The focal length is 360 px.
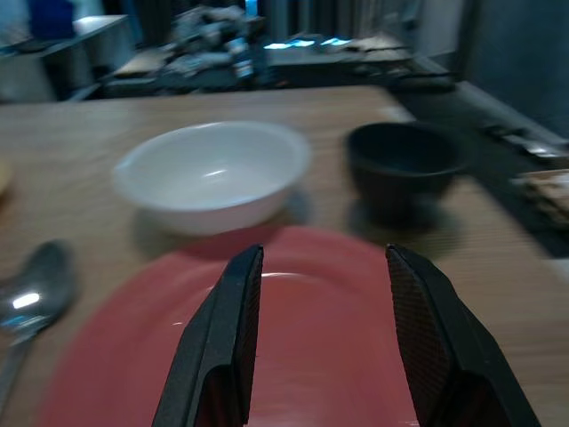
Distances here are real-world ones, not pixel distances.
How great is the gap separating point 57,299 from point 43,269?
2.7cm

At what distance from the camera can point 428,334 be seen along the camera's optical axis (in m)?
0.075

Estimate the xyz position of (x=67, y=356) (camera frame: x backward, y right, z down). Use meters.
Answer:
(-0.192, -0.115, 0.077)

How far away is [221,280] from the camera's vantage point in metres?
0.084

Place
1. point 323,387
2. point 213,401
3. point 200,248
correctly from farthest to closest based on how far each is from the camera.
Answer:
point 200,248 > point 323,387 > point 213,401

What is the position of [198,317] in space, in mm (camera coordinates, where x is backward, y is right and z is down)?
(-75, -18, 22)

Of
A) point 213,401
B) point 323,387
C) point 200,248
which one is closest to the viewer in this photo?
point 213,401

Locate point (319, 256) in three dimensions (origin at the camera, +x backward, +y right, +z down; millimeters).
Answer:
(-253, 24, 32)

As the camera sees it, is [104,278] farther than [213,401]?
Yes

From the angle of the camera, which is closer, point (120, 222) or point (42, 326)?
point (42, 326)

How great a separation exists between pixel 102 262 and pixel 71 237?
0.167ft

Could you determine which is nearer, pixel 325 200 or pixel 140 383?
pixel 140 383

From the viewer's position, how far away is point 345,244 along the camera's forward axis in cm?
25.7

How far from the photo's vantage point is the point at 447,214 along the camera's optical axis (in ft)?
0.995

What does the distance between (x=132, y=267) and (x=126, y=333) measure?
73mm

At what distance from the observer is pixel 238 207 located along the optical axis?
0.246 meters

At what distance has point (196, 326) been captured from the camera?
73mm

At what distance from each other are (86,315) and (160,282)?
53 mm

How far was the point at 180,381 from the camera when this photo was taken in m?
0.063

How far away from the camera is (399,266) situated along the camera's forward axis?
0.094 metres

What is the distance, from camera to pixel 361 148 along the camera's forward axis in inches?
11.78

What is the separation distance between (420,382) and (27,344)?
0.766 ft

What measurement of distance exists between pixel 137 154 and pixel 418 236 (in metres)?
0.243
